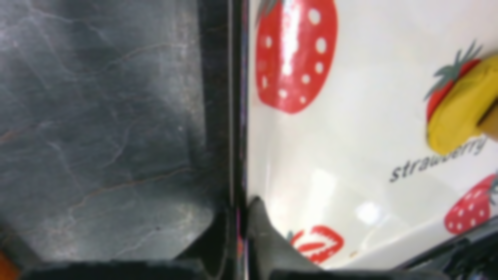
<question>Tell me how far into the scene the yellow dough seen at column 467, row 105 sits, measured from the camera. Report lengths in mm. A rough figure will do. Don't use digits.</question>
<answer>One hundred eighty-six millimetres.</answer>
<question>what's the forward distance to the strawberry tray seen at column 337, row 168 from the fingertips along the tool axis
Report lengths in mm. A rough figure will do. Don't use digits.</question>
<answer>Twenty-nine millimetres.</answer>
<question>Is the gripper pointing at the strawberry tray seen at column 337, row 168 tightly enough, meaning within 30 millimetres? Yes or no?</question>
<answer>No.</answer>
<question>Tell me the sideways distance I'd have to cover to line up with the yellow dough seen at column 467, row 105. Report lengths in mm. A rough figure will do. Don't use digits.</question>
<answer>Right by one hundred thirty-nine millimetres.</answer>
